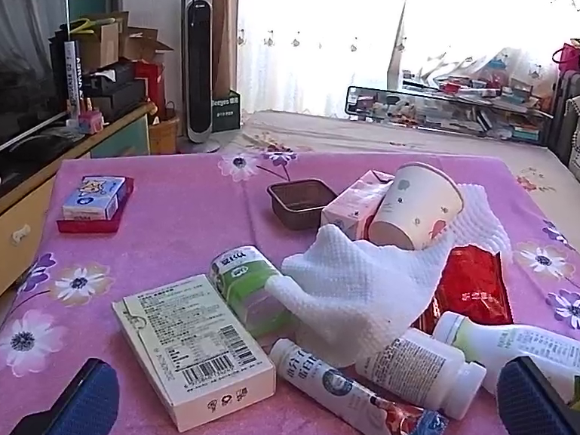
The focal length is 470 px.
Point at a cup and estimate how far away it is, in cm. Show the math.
Location: (425, 201)
Edges: (385, 196), (446, 226)
Size in the image = sqrt((446 - 385)^2 + (226 - 196)^2) = 68 px
Physical size ≈ 6.7 cm
Depth = focal length * physical size / size in the image = 470 * 6.7 / 68 = 46.3 cm
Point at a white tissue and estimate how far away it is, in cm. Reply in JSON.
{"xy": [353, 297], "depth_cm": 31.3}
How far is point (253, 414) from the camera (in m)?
0.294
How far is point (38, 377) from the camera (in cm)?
29.6
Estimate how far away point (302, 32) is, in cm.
279.3
